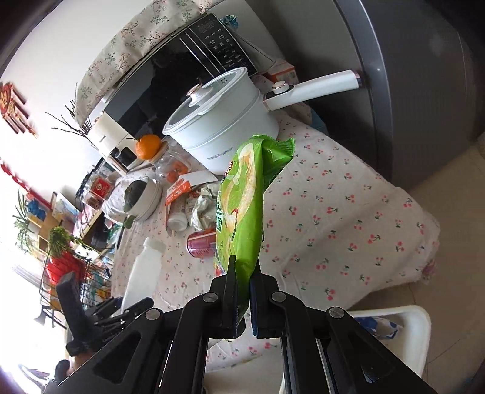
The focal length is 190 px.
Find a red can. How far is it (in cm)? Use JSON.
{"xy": [201, 242], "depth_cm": 30.7}
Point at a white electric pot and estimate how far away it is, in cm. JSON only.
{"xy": [223, 112], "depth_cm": 29.5}
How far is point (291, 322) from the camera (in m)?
0.06
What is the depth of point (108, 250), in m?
1.01
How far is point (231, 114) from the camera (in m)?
0.30
